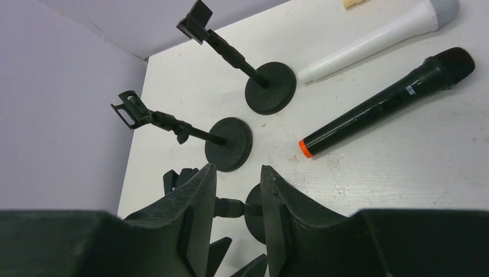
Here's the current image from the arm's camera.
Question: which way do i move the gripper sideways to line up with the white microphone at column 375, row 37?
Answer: right

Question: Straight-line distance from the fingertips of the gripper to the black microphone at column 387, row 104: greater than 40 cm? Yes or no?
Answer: no

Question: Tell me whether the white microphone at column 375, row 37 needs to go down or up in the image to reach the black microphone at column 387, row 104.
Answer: down

